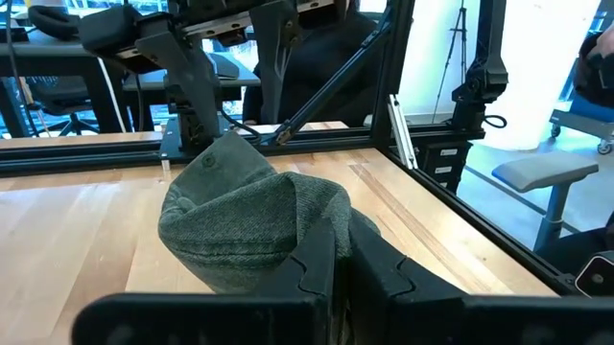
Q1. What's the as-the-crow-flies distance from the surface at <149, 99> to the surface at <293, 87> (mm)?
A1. approximately 382 millimetres

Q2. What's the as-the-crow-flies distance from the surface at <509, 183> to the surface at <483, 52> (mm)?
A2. approximately 255 millimetres

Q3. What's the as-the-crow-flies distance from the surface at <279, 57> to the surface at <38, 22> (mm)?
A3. approximately 910 millimetres

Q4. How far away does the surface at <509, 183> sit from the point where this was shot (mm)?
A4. approximately 602 millimetres

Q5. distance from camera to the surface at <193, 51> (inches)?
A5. approximately 9.3 inches

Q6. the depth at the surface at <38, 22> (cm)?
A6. approximately 77.4 centimetres

